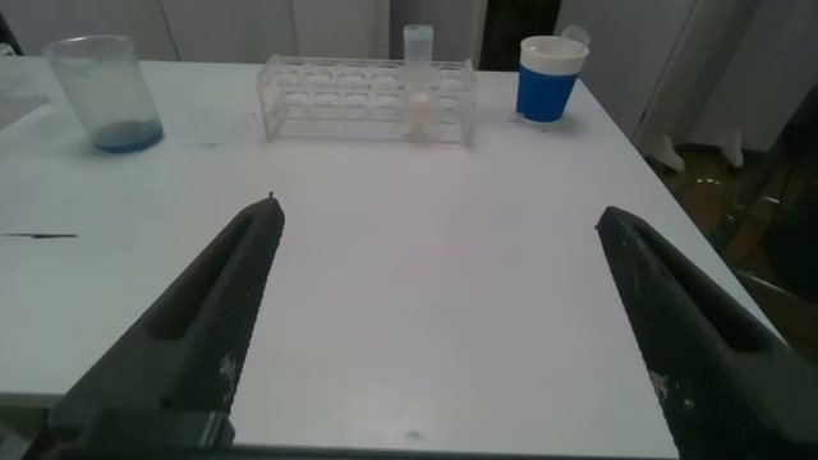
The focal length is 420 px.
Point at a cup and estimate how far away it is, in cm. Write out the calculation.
Location: (552, 55)
Endpoints: (549, 120), (555, 36)
Apparent size = √((555 − 549)² + (120 − 36)²) = 84 px
True size ≈ 10.2 cm
Distance from the camera = focal length × true size / apparent size = 420 × 10.2 / 84 = 51.0 cm
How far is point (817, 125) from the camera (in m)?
0.869
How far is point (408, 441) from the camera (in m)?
0.235
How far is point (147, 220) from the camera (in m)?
0.371
